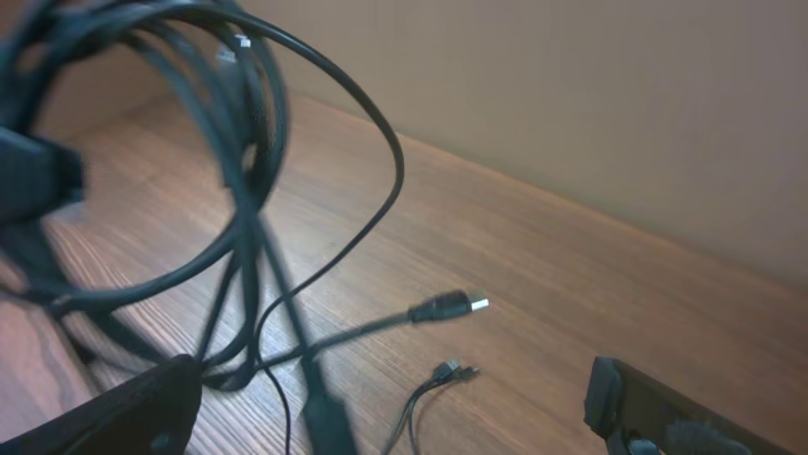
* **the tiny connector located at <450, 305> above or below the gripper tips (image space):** above
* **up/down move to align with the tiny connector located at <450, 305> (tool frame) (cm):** down by 23.7
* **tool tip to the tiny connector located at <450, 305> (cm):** 43.7
